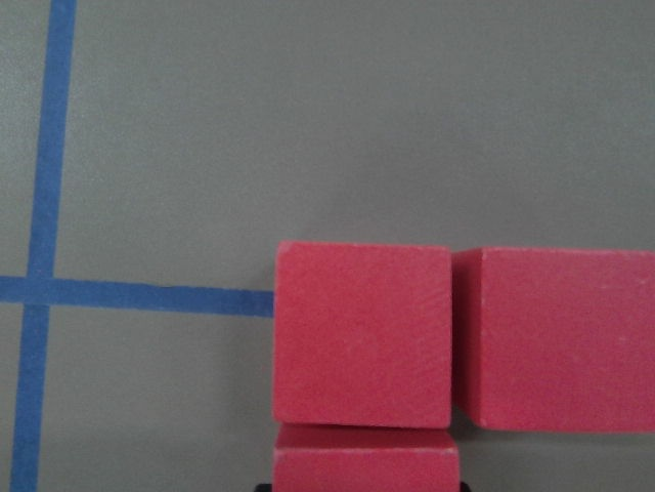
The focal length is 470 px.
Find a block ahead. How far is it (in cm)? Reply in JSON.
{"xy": [319, 458], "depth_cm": 12.6}
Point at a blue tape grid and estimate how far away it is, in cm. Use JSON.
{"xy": [37, 291], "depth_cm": 18.1}
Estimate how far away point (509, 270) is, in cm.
13.3
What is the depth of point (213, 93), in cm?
18.5
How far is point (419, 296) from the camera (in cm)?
13.2
